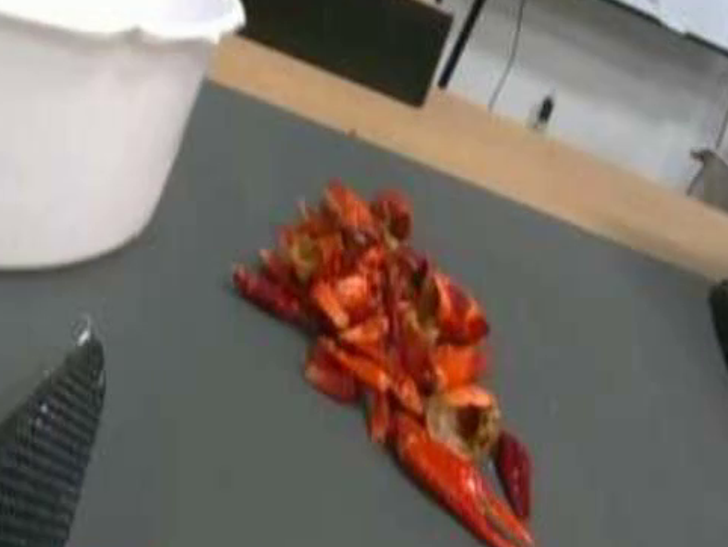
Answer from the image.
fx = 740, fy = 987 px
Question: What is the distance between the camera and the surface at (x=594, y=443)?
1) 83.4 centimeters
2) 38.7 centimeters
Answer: 2)

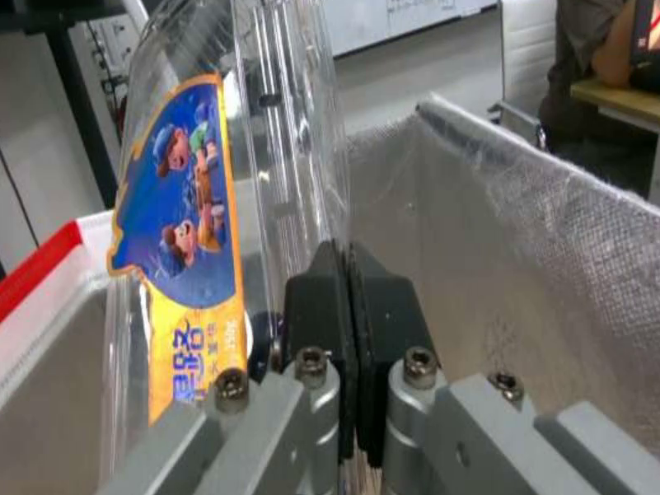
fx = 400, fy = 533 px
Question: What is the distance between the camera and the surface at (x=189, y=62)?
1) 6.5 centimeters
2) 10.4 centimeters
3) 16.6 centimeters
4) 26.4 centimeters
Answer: 3)

